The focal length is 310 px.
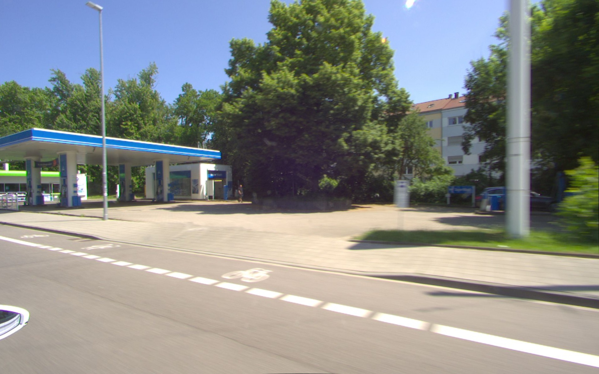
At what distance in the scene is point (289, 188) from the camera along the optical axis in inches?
1525

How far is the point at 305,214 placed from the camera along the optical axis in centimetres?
1812

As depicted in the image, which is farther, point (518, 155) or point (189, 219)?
point (189, 219)

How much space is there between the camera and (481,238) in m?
7.80

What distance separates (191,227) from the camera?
1214cm

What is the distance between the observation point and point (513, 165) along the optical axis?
23.7 ft

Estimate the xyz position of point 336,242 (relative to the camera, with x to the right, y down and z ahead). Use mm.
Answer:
(1020, 1338, 8555)

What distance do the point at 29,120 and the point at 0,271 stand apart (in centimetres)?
7667

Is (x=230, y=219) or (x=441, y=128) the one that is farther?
(x=441, y=128)

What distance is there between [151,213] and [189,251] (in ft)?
40.1

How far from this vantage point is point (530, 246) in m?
6.67

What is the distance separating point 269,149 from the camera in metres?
21.2

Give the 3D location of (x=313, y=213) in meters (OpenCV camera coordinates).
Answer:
(0.84, 1.27, 19.59)

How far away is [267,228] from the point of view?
1131 cm

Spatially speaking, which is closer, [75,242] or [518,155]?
[518,155]

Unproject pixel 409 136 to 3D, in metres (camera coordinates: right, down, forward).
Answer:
(11.21, -5.56, 31.43)

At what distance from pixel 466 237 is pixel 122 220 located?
47.7ft

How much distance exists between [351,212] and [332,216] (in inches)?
141

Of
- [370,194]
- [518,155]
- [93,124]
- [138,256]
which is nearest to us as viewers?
[518,155]

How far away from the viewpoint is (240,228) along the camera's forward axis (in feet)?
37.9

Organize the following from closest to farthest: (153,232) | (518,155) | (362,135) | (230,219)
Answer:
1. (518,155)
2. (153,232)
3. (230,219)
4. (362,135)

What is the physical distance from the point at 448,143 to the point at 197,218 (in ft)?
134

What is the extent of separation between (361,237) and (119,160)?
121 ft
